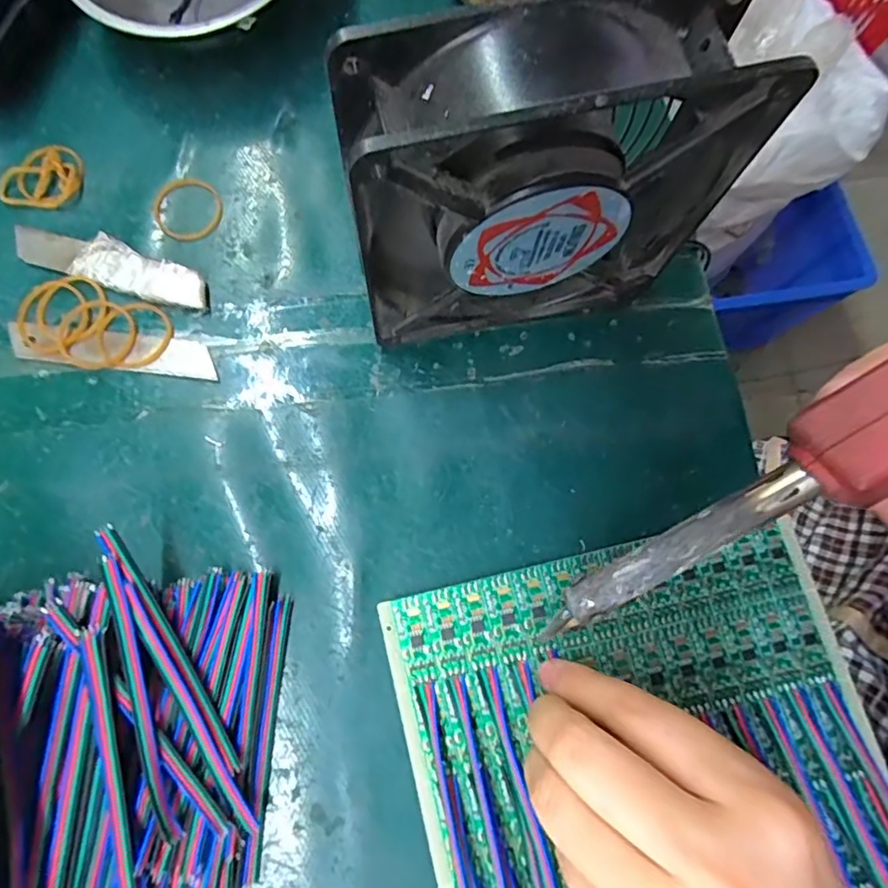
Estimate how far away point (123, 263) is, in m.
0.255
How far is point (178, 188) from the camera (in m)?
0.266
